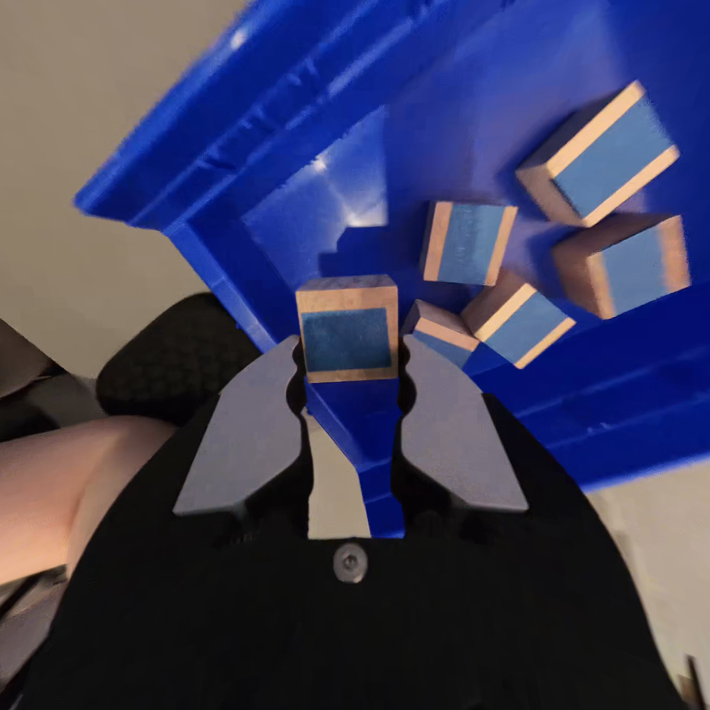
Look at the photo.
[request] Tell me the distance between the camera and point (606,490).
[reply] about 273 mm
[request] dist point (57,575) to point (606,490)?
[reply] about 3209 mm
[request] how about point (489,570), is it farther than 100 mm from the camera
[reply] no
[request] Is it point (530,446) or point (565,140) that's farther from the camera?
[reply] point (565,140)
[request] Range to point (57,575)?
[reply] about 2049 mm
[request] I'd like the distance from the camera to point (257,430).
[reply] about 81 mm
[request] Estimate how far from the lens point (655,463) is.
[reply] about 131 mm
